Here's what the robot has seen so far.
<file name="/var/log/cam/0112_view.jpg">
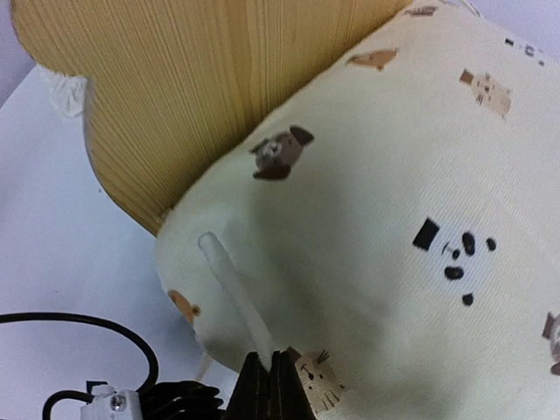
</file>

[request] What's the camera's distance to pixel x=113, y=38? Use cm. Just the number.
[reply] 7.6
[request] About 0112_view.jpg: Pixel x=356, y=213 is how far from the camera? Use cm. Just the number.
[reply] 10.6
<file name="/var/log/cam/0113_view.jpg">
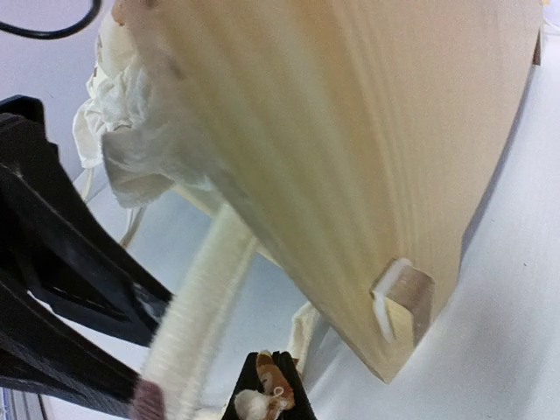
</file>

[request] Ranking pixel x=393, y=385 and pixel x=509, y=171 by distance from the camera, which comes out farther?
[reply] pixel x=509, y=171
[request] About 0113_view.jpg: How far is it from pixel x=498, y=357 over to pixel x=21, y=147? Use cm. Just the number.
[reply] 19.7
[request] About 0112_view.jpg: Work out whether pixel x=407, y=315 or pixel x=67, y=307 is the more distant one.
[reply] pixel x=67, y=307
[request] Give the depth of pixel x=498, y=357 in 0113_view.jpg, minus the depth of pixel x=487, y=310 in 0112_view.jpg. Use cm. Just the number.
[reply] 2.0
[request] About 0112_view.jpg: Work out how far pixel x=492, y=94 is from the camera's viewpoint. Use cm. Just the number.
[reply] 12.0
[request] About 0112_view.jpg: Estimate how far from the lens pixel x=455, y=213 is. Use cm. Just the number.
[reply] 9.7
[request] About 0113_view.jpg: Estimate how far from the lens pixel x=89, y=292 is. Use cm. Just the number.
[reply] 8.1
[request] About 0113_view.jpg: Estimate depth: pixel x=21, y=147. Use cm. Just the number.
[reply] 6.1
